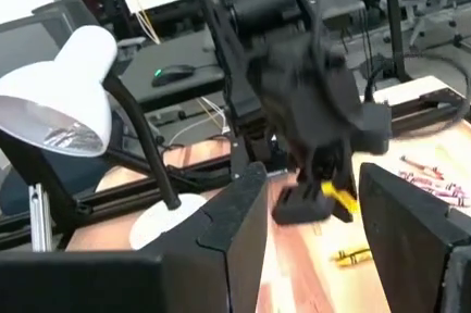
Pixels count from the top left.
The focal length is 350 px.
The lateral shift required before the jaws line up with the white lamp at [45, 102] is 9.5 inches left.
Depth-wise, along the approach, the white lamp at [45, 102] lies in front of the fingers by 8.7 inches.
